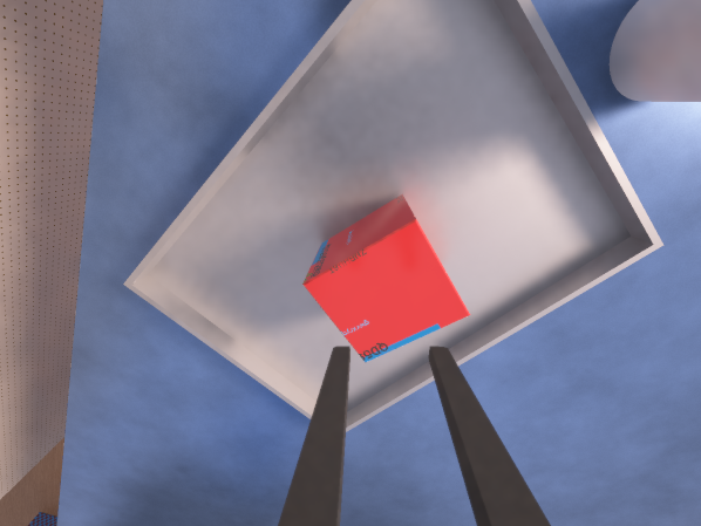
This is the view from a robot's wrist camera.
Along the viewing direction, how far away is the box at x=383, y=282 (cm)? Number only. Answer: 14.2
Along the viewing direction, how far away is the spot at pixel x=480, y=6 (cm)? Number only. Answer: 14.4
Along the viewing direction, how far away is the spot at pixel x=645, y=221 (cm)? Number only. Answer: 16.5
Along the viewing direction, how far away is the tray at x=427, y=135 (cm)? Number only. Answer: 17.0
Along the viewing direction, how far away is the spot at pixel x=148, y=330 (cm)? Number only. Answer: 25.0
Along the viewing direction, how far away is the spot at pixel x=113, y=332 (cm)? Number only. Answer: 25.3
